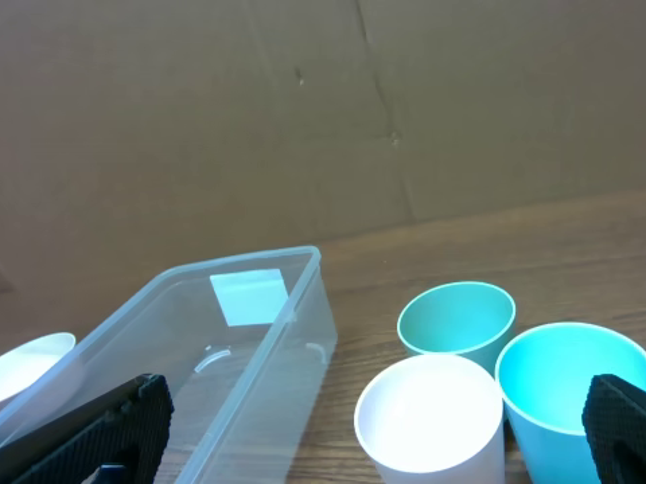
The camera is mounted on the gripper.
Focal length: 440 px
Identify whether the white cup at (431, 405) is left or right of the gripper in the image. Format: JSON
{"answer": "right"}
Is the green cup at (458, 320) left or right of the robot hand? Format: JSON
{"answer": "right"}
